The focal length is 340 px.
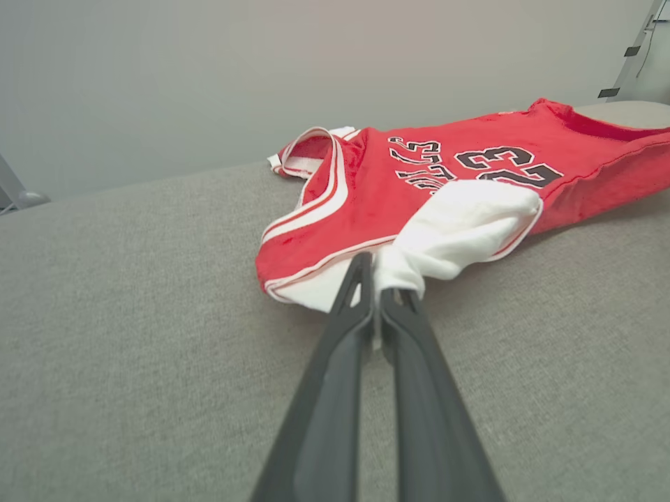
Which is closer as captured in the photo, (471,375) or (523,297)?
(471,375)

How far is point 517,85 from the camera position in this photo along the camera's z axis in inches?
25.51

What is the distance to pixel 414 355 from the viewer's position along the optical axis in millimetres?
71

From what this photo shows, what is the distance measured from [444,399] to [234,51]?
55.8 centimetres

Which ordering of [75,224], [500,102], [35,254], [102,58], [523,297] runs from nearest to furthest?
[523,297]
[35,254]
[75,224]
[102,58]
[500,102]

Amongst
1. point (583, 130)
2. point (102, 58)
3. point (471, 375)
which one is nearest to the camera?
point (471, 375)

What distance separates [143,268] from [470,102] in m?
0.65

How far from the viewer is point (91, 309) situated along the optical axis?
234 millimetres

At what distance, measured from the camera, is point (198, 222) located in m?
0.29

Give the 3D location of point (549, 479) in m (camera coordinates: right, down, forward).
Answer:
(0.104, 0.112, 0.156)

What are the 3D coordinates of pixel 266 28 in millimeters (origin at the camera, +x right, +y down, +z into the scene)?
(-98, -319, 479)

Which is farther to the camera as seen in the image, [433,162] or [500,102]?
[500,102]

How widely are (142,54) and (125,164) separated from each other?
180mm

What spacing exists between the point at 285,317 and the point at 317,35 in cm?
46.2

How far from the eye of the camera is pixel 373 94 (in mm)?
586

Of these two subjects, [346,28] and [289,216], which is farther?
[346,28]

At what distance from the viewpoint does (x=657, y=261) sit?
0.24 meters

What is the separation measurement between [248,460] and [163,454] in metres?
0.04

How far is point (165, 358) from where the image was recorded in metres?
0.21

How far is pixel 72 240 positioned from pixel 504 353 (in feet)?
1.10

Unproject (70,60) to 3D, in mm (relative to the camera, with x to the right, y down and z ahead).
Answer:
(-348, -252, 451)

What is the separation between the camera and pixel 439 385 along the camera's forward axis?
0.212ft

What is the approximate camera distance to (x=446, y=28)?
53.7 cm
